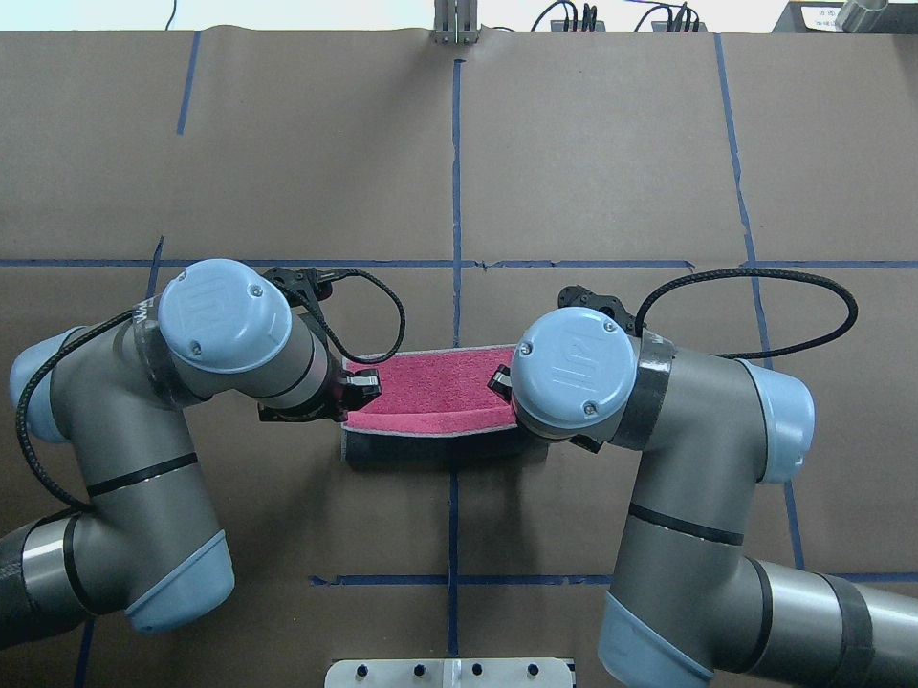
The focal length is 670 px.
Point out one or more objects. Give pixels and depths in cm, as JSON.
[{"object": "aluminium frame post", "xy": [455, 21], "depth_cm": 98.9}, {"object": "black flat box", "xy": [797, 17], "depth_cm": 110.9}, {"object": "silver metal cylinder", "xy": [856, 16], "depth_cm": 107.9}]
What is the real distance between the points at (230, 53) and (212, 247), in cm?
33.1
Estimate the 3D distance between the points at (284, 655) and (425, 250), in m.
0.52
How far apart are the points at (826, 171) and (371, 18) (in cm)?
79.9
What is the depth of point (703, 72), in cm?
102.0
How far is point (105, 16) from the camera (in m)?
1.19
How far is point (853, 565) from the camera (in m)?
0.76
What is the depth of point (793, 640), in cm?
41.4
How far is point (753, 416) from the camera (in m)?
0.42
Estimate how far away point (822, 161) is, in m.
0.96
